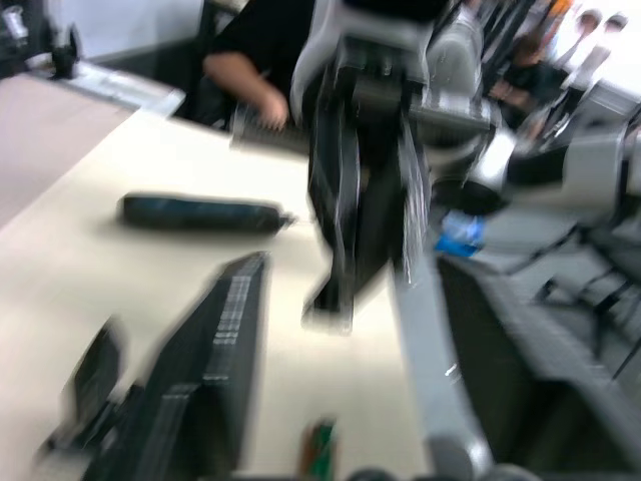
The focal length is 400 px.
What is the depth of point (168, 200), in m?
0.407
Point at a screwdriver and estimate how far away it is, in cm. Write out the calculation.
Location: (150, 210)
Endpoints: (118, 208), (293, 223)
Size in the image = √((293 - 118)² + (223 - 208)²) = 176 px
Physical size ≈ 18.8 cm
Depth = focal length · physical size / size in the image = 400 · 18.8 / 176 = 42.7 cm
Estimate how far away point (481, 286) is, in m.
0.076
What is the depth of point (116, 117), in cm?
56.9
